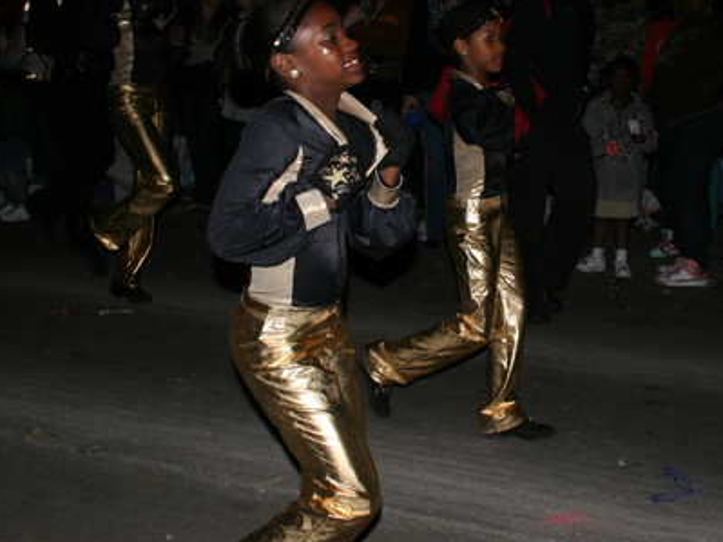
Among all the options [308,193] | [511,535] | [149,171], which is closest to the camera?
[308,193]

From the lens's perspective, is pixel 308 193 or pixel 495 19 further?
pixel 495 19

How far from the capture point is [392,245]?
3.46 m

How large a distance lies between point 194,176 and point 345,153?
26.9 feet

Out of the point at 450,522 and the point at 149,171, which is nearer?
the point at 450,522

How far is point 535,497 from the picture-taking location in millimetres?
4497

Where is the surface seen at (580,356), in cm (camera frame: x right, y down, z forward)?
(126, 49, 631)

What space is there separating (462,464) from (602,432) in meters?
0.75

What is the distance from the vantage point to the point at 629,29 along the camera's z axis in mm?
9620

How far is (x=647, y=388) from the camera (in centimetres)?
572

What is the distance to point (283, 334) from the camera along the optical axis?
3.31 metres

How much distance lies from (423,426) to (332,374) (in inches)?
80.7

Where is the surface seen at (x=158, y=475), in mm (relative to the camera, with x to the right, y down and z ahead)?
(-829, 842, 4784)

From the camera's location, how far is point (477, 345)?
16.8ft

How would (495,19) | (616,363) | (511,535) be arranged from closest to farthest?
1. (511,535)
2. (495,19)
3. (616,363)

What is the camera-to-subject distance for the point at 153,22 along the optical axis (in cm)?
738

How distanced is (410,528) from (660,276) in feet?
13.9

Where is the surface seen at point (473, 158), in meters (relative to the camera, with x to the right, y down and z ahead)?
(0.52, -0.52, 5.04)

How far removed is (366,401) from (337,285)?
215cm

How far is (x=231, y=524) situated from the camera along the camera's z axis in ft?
14.2

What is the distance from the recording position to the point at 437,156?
8.95 m

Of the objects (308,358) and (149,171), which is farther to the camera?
(149,171)

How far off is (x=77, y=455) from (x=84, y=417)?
1.58 ft
